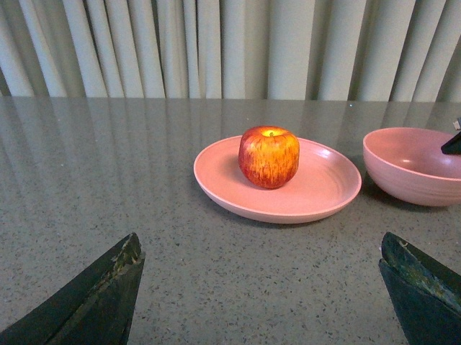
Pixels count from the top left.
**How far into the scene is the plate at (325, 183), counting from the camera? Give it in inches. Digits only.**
13.6

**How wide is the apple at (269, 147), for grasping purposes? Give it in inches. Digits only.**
2.6

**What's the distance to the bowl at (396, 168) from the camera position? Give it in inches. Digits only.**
11.3

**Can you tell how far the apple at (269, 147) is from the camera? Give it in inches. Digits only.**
12.0

